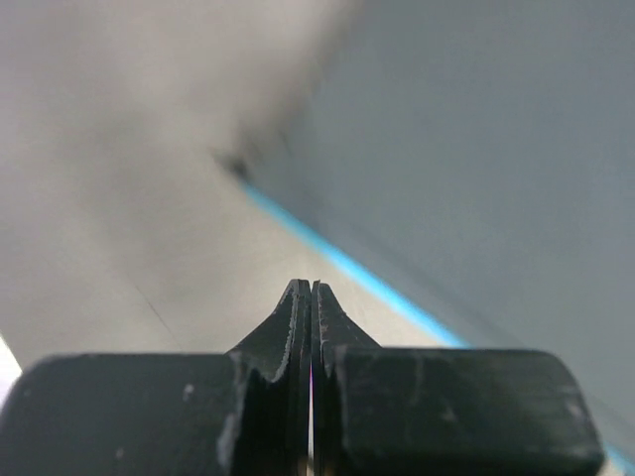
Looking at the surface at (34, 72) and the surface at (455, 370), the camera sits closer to the surface at (455, 370).
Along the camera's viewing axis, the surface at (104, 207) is 25.2 cm out.
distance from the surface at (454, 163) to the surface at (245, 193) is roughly 12.5 cm
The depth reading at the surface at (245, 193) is 24.6 cm.
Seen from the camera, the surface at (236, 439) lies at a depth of 3.1 cm.
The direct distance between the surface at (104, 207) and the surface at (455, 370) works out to 26.8 cm.
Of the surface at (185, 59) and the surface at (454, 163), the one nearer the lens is the surface at (454, 163).
